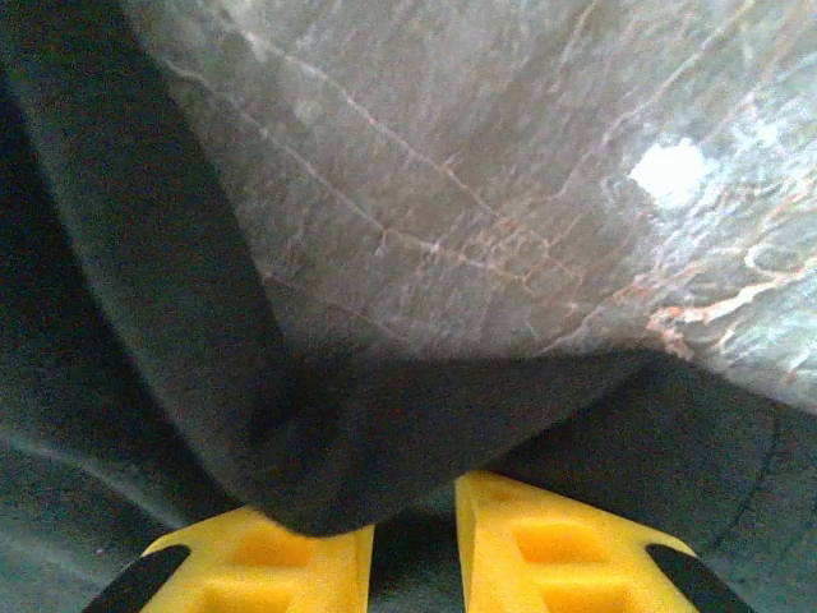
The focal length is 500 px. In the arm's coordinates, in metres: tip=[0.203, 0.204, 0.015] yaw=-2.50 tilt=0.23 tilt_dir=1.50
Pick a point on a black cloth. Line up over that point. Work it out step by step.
Black cloth: pixel (157, 396)
Where the gripper would land: (415, 490)
Offset right in the image ≈ -0.033 m
Offset up in the image ≈ 0.034 m
Image right, in the arm's axes = (cos(yaw), sin(yaw)) = (cos(-2.50), sin(-2.50)) = (-0.801, -0.598)
Image up, in the arm's axes = (-sin(yaw), cos(yaw)) = (0.598, -0.801)
Move = offset right × image right + offset up × image up = -0.033 × (-0.801, -0.598) + 0.034 × (0.598, -0.801) = (0.047, -0.008) m
Goal = tip + move = (0.203, 0.204) + (0.047, -0.008) = (0.250, 0.196) m
Length of the move = √(0.047² + (-0.008)²) = 0.048 m
Lined up before the move (within 0.02 m)? 0.048 ≥ 0.02, so no
